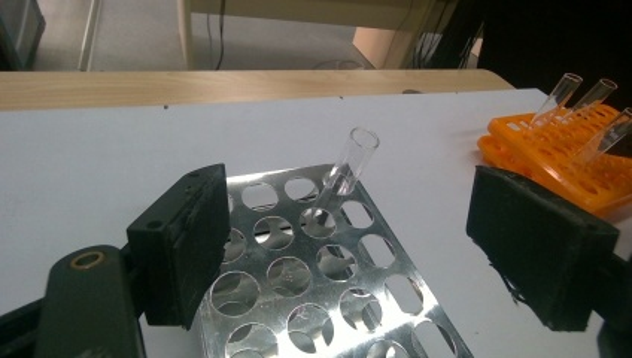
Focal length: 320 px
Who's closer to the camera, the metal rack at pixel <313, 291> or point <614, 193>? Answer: the metal rack at pixel <313, 291>
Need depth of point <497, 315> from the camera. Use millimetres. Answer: approximately 234 millimetres
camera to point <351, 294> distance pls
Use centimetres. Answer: approximately 14.1 centimetres
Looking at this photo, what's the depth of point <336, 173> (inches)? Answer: approximately 6.9 inches
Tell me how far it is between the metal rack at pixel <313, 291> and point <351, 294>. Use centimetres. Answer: approximately 1.7 centimetres
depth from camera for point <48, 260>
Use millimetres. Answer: approximately 194 millimetres
